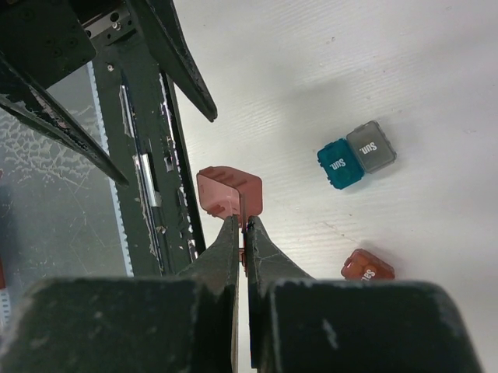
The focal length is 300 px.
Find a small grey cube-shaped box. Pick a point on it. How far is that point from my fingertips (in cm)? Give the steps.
Where the fingertips would meet: pixel (245, 221), depth ≈ 14.9 cm
Small grey cube-shaped box: pixel (372, 149), depth ≈ 25.1 cm
Forward = object depth - fingertip depth = 25.1 - 14.9 = 10.2 cm
Right of the fingertips ≈ 10.4 cm
Down from the fingertips ≈ -4.8 cm
Distance = √(forward² + right² + down²) = √(10.2² + 10.4² + (-4.8)²) = 15.3 cm
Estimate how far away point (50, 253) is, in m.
0.500
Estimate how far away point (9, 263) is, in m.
0.562
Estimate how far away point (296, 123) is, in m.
0.302
